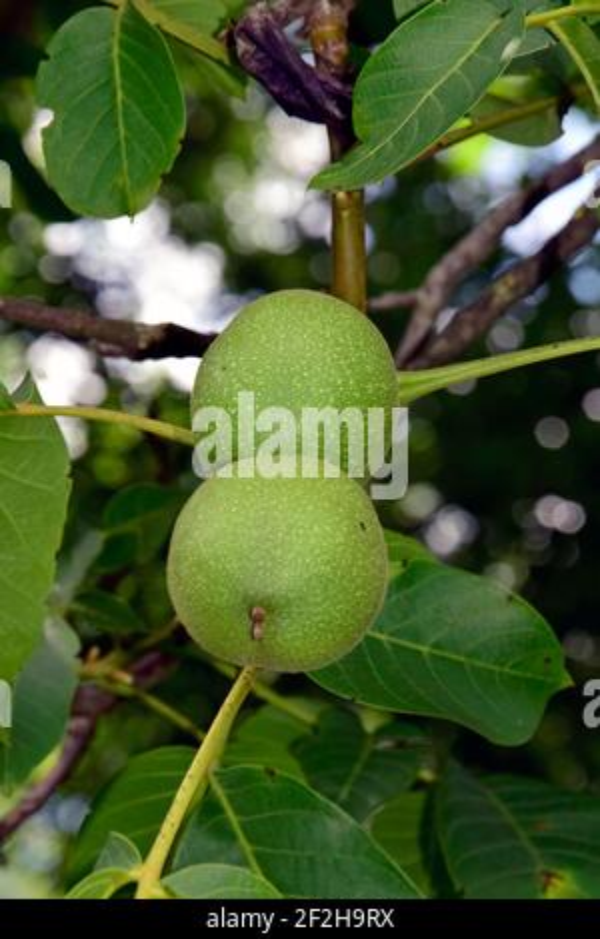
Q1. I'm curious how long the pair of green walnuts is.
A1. 80 millimeters.

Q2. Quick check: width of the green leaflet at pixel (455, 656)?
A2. 37 millimeters.

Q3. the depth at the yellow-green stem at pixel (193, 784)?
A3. 487 millimeters.

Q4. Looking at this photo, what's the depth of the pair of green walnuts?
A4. 483 millimeters.

